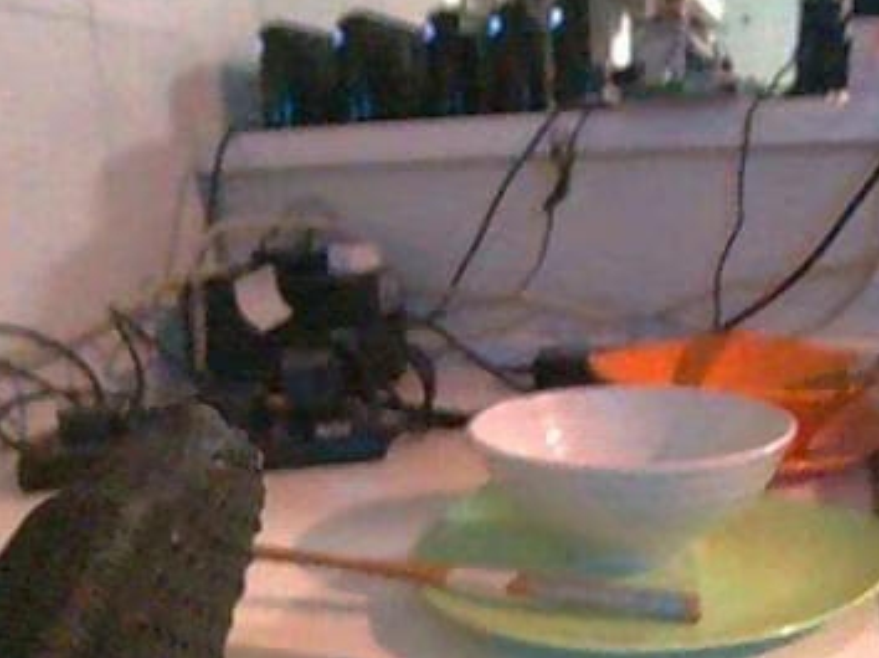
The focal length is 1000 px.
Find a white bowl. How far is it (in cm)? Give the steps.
Pixel: (631, 470)
Edges: (495, 479), (768, 479)
Span in the image = 768 − 495 = 273 px
Physical span ≈ 12.5 cm
Distance from the camera = focal length × physical span / span in the image = 1000 × 12.5 / 273 = 45.8 cm
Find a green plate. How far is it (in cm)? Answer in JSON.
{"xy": [793, 562], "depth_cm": 48.1}
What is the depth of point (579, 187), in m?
0.883
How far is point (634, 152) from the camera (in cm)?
85.6
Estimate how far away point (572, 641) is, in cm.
40.4
